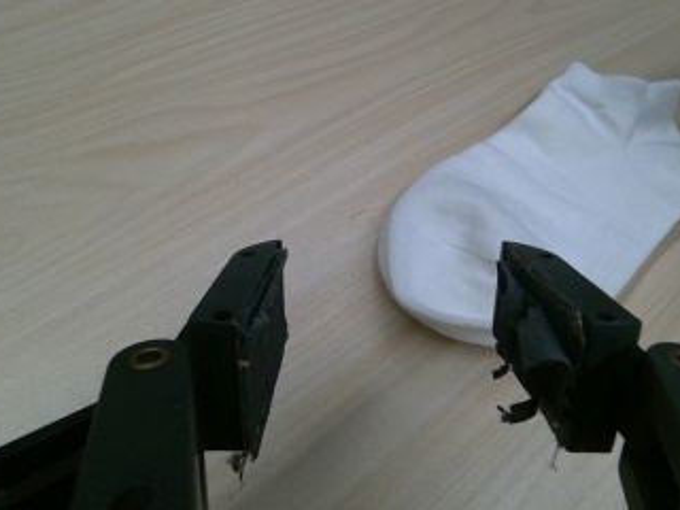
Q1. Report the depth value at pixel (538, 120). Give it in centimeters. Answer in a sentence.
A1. Pixel (538, 120) appears at a camera distance of 20.2 cm.

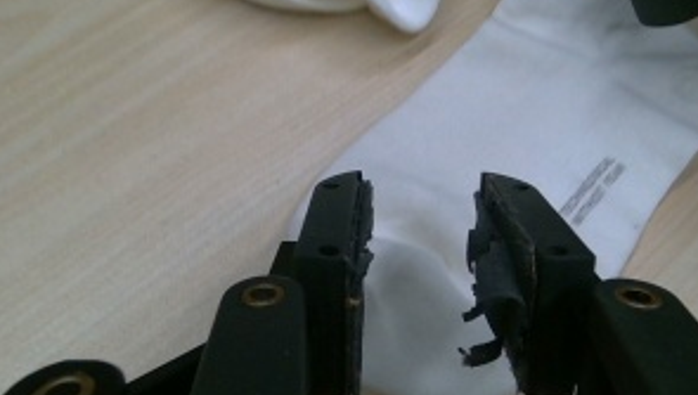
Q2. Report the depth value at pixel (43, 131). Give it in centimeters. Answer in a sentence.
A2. Pixel (43, 131) appears at a camera distance of 15.3 cm.

